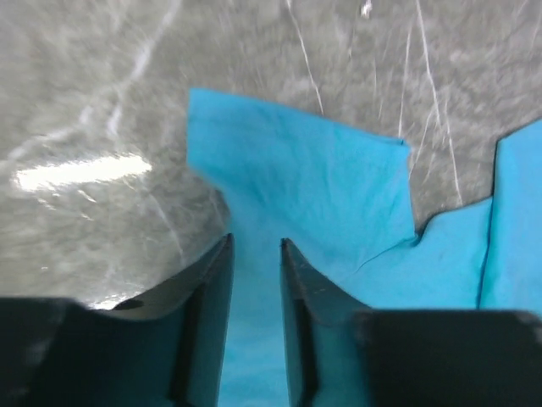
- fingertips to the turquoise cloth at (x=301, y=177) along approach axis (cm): 8.6
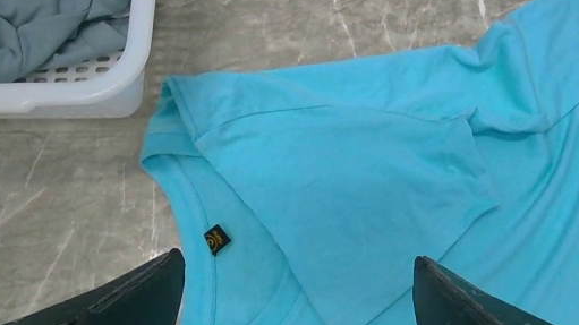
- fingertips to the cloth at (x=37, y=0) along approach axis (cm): 25.1
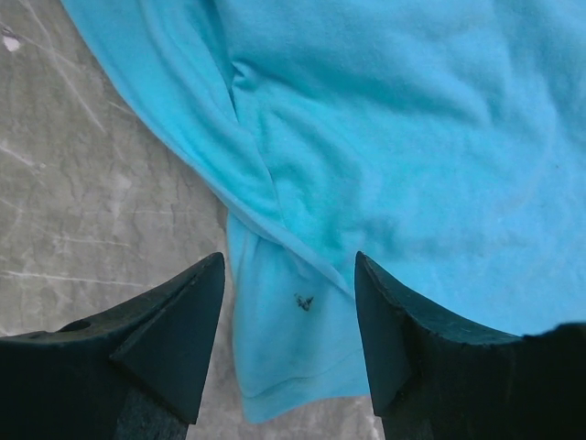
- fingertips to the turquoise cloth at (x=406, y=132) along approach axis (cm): 8.6
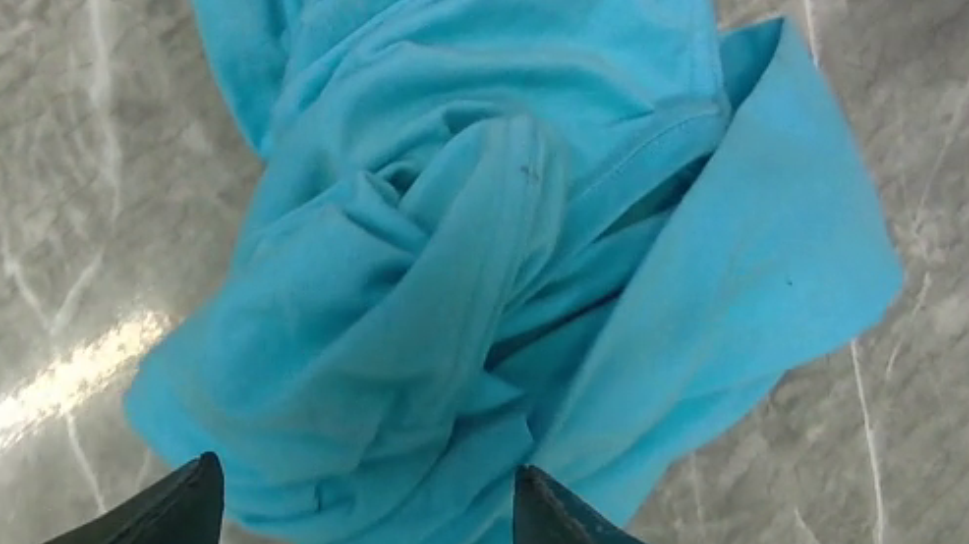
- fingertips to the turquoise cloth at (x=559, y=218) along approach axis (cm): 8.6
